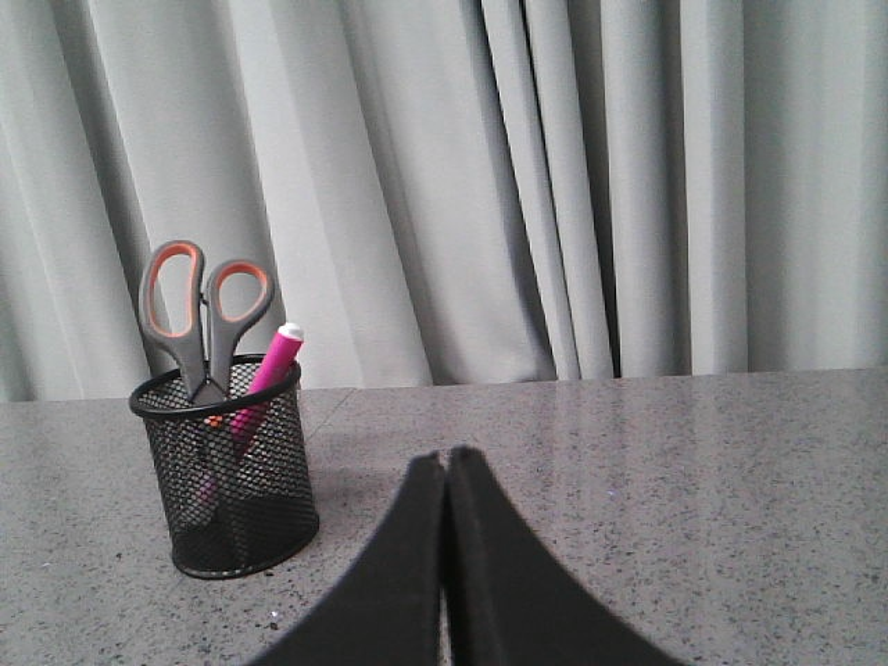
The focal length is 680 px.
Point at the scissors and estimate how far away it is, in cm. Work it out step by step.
Position in the image: (204, 382)
Edges: (138, 294), (238, 340)
Apparent span = √((238 - 138)² + (340 - 294)²) = 110 px
True span ≈ 6.3 cm
Depth = focal length · true span / apparent span = 680 · 6.3 / 110 = 38.9 cm
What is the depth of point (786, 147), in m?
0.546
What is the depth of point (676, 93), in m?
0.548
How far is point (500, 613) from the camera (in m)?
0.068
